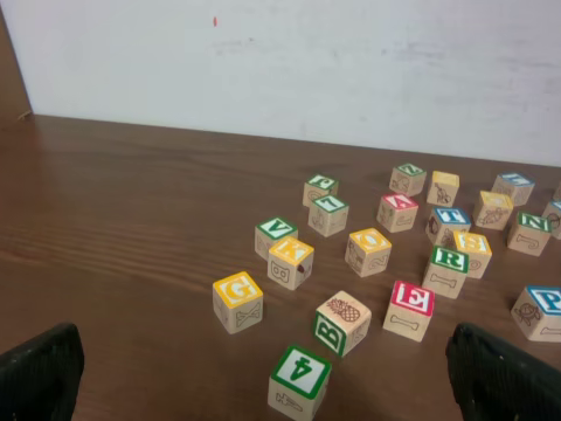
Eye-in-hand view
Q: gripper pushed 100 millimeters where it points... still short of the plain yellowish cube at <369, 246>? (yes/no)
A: yes
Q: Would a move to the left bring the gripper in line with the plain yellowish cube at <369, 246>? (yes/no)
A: no
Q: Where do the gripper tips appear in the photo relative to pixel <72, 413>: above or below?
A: above
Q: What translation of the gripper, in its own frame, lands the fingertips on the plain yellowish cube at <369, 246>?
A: 97 millimeters right, 106 millimeters down, 221 millimeters forward
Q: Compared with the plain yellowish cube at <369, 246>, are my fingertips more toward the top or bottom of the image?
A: bottom
